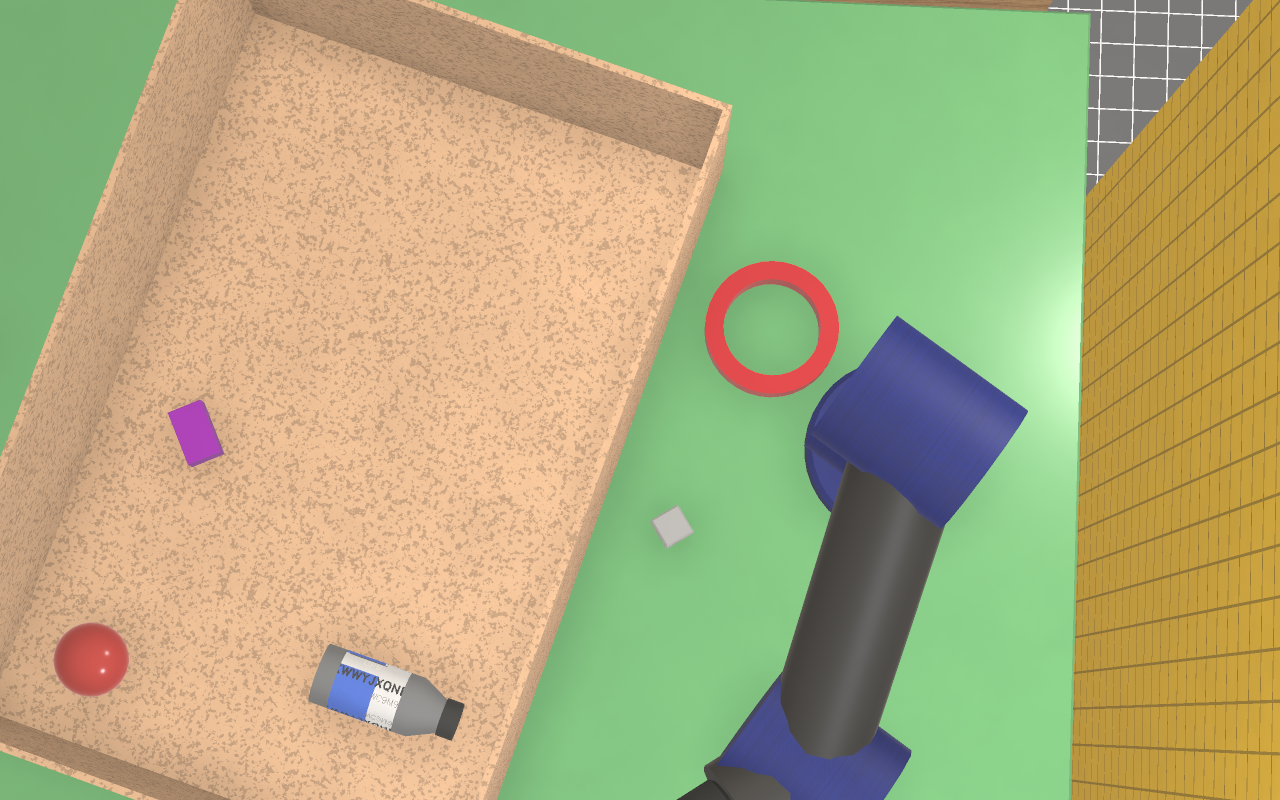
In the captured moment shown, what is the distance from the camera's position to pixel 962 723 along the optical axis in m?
2.027

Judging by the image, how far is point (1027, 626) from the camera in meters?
2.036

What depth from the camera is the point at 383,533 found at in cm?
204.1

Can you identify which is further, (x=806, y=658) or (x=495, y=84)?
(x=495, y=84)

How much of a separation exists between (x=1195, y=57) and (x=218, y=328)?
1.299 m

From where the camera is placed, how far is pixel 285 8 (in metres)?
2.036

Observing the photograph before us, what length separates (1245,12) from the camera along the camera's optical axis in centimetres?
210.2

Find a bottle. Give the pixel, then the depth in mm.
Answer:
(383, 695), 1979 mm

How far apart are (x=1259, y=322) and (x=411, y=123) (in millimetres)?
681

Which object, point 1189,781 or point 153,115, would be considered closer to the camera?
point 153,115

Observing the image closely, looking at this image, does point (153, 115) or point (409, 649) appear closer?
point (153, 115)

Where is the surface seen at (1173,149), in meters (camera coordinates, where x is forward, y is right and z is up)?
(2.373, 0.485, 0.228)

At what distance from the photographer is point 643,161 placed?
2078 mm

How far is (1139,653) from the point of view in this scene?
2425 millimetres

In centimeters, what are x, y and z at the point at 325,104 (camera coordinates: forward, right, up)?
(208.3, -25.1, 23.6)

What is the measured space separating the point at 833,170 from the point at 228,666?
61.6 centimetres

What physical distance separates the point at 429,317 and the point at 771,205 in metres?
0.286

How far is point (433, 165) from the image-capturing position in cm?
207.7
